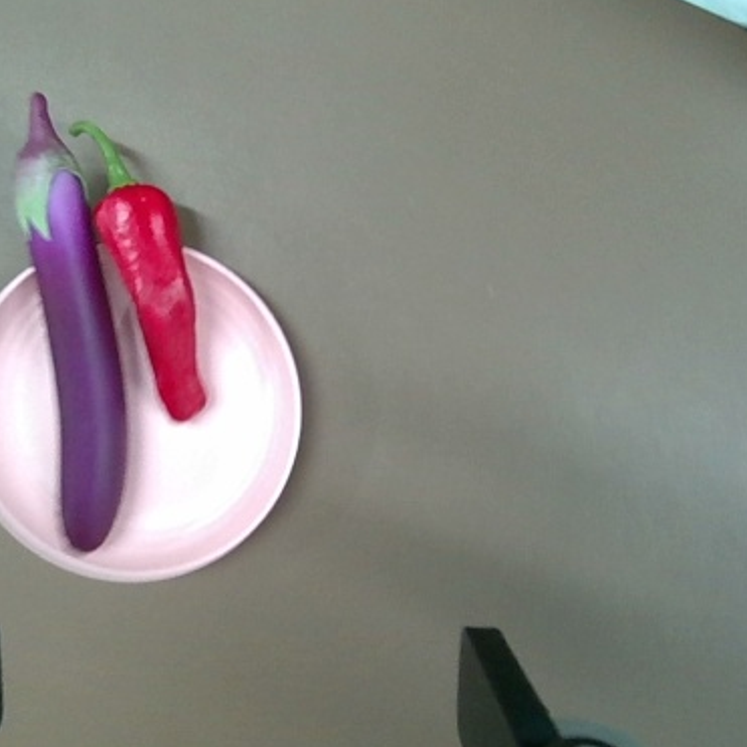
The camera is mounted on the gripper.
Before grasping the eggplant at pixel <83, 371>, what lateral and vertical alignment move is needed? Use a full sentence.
Lining up the fingers on the eggplant at pixel <83, 371> means moving them 9.6 cm to the left and 4.3 cm up.
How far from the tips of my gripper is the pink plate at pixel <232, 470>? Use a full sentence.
From the fingertips, the distance to the pink plate at pixel <232, 470> comes to 30.0 cm.
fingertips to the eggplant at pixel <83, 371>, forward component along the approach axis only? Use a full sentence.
The eggplant at pixel <83, 371> lies ahead of the gripper tips, along the gripper axis, by 25.9 cm.
